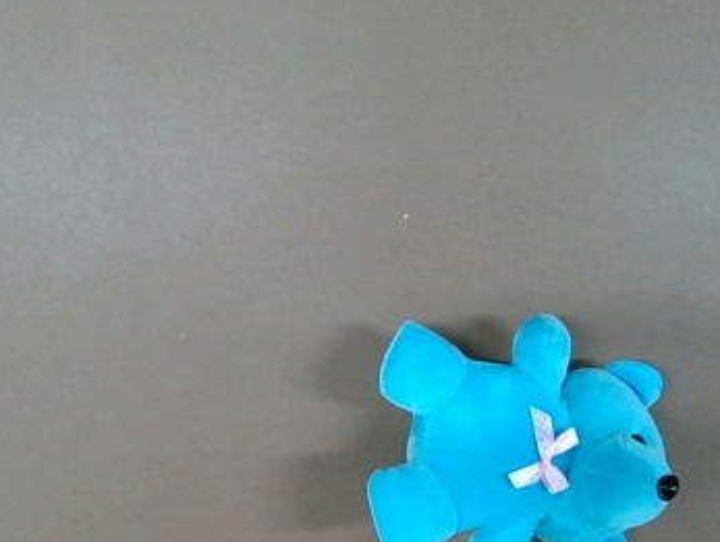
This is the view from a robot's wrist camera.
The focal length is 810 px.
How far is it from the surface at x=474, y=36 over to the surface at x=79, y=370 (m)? It's about 0.340 meters.
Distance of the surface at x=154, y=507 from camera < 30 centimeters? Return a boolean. False
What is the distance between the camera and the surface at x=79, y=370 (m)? Somewhere near 0.536 meters.
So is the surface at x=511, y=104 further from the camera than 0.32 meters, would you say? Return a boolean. True
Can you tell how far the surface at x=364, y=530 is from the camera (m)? The depth is 0.575 meters.
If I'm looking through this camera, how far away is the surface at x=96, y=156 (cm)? It's 52.9 centimeters away.
